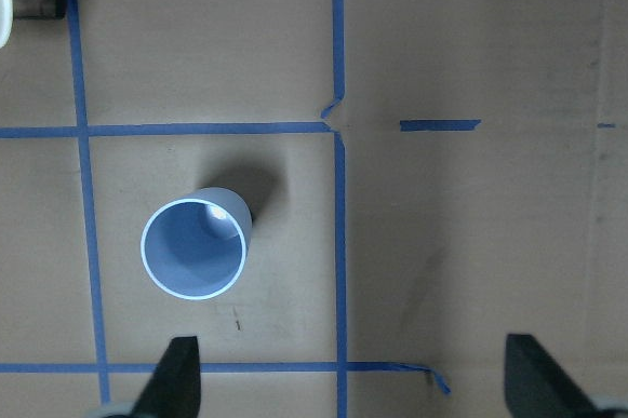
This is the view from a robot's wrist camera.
### Camera view: the cup at (195, 242) left or right of the gripper?
Left.

### Say the depth of the cup at (195, 242).
46.2 centimetres.

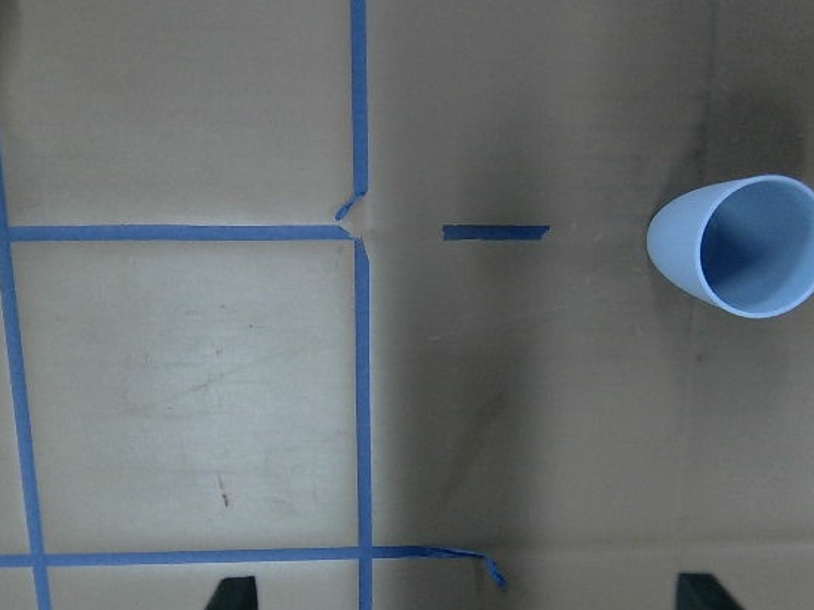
### Camera view: the cup at (746, 244) left or right of the gripper?
Right.

### Say the depth of the cup at (746, 244).
45.2 centimetres.

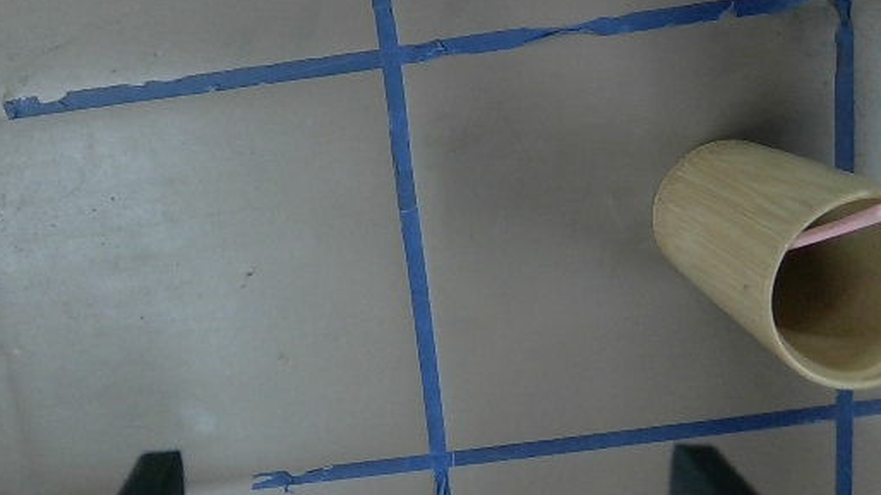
### Camera view: the tan cup left or right of the gripper?
Right.

### Say the depth of the tan cup.
37.7 centimetres.

